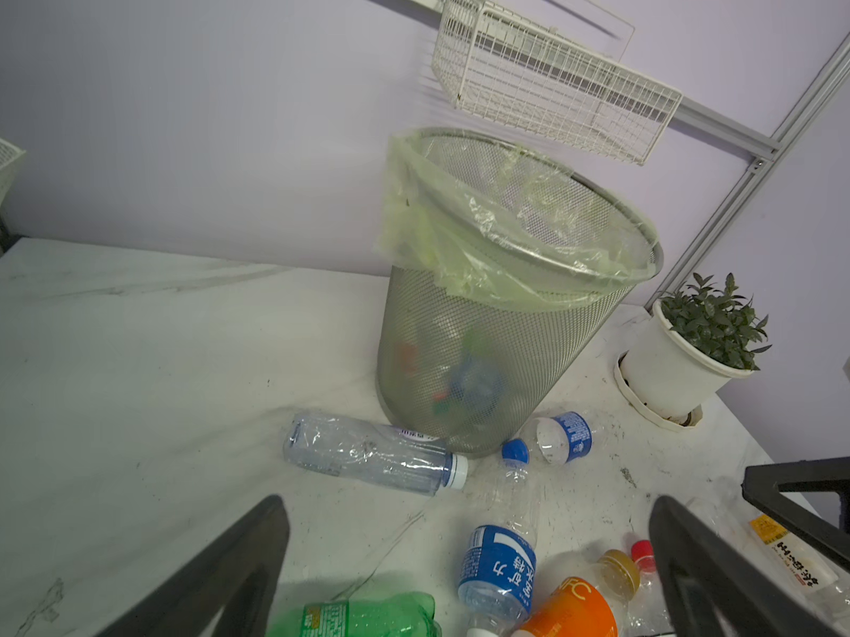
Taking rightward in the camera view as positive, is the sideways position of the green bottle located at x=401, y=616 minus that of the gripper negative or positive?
negative
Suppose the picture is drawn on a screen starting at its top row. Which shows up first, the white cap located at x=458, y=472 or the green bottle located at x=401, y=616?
the white cap
